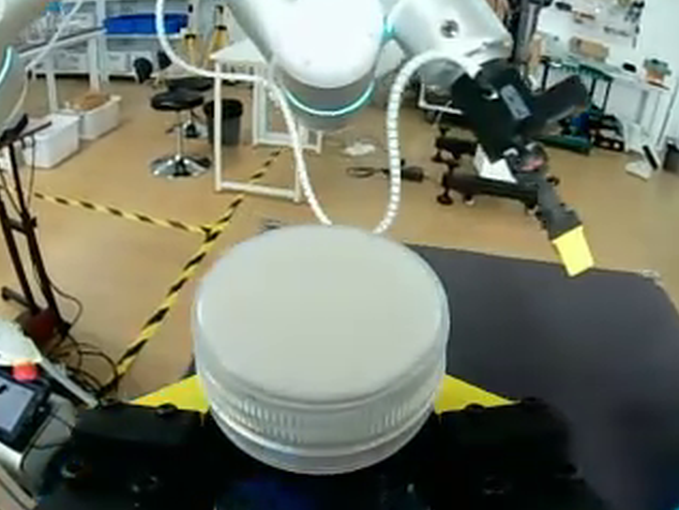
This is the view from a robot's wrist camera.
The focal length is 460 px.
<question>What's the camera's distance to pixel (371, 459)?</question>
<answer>About 7.4 cm.</answer>
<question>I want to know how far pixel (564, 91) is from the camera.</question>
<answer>About 32.4 cm.</answer>
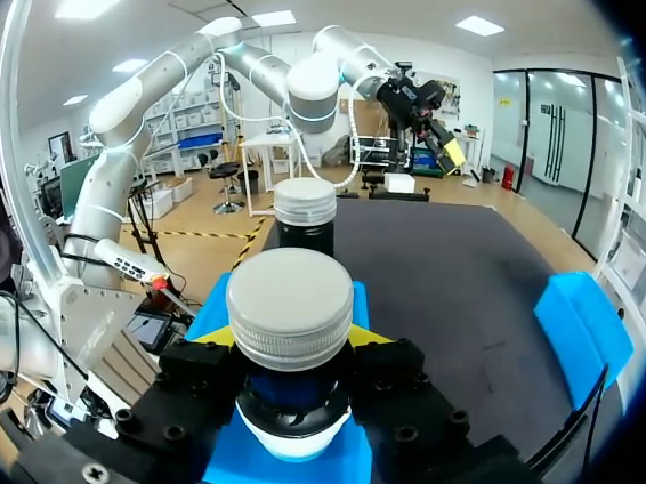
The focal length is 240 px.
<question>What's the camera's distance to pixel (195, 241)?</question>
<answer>About 189.0 cm.</answer>
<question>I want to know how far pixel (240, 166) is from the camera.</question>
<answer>About 246.3 cm.</answer>
